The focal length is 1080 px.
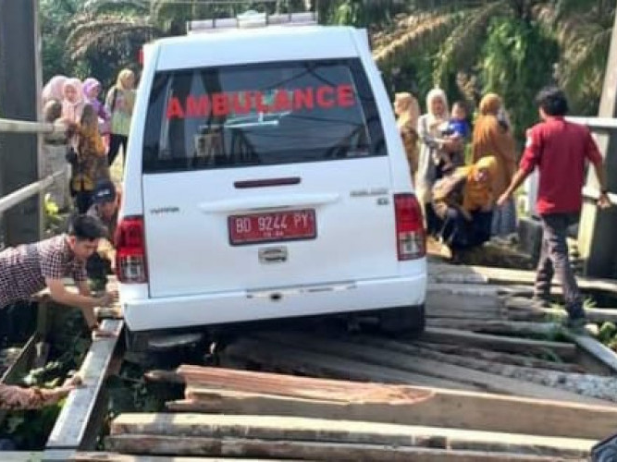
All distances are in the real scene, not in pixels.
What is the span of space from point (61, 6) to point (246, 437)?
38870mm

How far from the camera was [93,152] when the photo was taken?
9704mm

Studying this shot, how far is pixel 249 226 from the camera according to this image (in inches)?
234

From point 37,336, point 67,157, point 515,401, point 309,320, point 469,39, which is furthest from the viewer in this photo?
point 469,39

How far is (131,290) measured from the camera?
19.6 feet

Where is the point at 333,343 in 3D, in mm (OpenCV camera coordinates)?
(157, 706, 6790)

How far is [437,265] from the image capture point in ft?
29.8

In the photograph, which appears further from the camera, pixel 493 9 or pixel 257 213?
pixel 493 9

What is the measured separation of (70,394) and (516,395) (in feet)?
7.84

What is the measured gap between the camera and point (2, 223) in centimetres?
897

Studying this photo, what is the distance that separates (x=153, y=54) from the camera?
6.15 m

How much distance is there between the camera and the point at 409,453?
4.87 meters

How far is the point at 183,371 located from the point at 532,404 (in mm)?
1884

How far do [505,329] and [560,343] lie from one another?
1.36ft

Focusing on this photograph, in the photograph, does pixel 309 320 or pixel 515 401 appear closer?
pixel 515 401

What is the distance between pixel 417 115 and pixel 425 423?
5.75 m

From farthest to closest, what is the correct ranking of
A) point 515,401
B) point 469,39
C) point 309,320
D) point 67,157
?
1. point 469,39
2. point 67,157
3. point 309,320
4. point 515,401

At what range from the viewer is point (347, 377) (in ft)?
20.2

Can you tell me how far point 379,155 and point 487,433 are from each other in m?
1.71

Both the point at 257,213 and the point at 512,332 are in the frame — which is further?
the point at 512,332

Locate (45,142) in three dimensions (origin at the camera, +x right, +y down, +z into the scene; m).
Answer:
(-2.55, -0.86, 10.50)

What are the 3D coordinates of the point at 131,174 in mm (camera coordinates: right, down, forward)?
(-975, -314, 5961)

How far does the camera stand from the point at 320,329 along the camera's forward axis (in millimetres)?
7024
